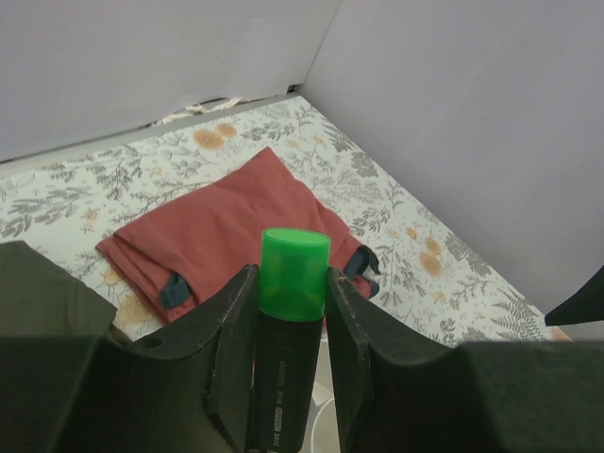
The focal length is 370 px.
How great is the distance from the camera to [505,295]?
559 mm

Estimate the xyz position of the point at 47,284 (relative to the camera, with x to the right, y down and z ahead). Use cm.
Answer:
(-18.0, 4.0, 26.7)

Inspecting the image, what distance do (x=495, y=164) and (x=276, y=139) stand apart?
1.115ft

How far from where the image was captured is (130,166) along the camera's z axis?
0.41 meters

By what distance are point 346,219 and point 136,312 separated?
11.74 inches

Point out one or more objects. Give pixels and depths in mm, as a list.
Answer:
- red cloth [218, 237]: 361 mm
- green-capped marker [294, 260]: 129 mm

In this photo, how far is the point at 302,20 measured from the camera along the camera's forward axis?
580 millimetres

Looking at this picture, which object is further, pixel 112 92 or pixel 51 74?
pixel 112 92

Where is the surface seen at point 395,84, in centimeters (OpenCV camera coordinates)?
(16.8, -24.1, 61.0)

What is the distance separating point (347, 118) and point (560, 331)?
0.49 metres

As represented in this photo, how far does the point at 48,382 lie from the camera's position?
0.03 m

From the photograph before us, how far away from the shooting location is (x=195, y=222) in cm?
35.7

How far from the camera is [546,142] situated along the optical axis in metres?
0.52

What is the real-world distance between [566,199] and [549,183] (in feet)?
0.11

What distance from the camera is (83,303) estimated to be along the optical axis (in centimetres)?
26.9

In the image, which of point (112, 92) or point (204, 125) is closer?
point (112, 92)

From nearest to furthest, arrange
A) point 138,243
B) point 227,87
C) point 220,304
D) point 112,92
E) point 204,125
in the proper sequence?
point 220,304 → point 138,243 → point 112,92 → point 204,125 → point 227,87

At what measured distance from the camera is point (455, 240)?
59.5cm
